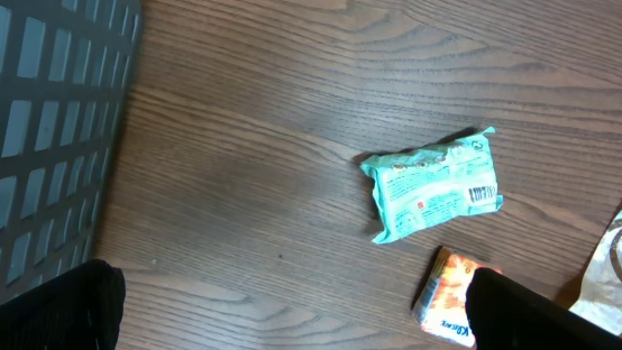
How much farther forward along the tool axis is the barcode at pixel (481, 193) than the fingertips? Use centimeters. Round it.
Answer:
20 centimeters
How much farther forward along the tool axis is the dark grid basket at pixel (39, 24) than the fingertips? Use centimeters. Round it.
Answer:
10 centimeters
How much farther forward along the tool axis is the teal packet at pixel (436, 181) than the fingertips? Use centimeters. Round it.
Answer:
20 centimeters
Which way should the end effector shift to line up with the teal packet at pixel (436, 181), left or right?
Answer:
right
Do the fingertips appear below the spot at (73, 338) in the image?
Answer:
no
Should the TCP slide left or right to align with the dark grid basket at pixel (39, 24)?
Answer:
left
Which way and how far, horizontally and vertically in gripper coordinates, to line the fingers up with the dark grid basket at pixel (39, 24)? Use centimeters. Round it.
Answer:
left by 11 centimeters, up by 5 centimeters
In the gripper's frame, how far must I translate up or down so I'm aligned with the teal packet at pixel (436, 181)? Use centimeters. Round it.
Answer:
down by 9 centimeters
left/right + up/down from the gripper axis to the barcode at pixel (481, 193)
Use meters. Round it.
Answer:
right by 0.16 meters, down by 0.10 meters
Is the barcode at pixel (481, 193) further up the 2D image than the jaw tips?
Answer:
yes
